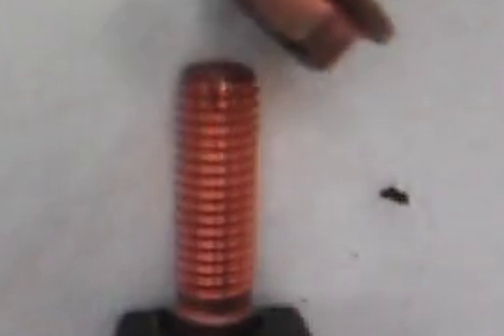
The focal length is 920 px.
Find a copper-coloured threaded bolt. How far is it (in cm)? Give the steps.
Pixel: (220, 91)
Endpoints: (218, 62), (218, 323)
Apparent size = 323 - 62 = 261 px
True size: about 3.0 cm
Depth = focal length * true size / apparent size = 920 * 3.0 / 261 = 10.6 cm
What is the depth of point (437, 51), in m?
0.106
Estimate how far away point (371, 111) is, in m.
0.108
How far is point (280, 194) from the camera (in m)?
0.111
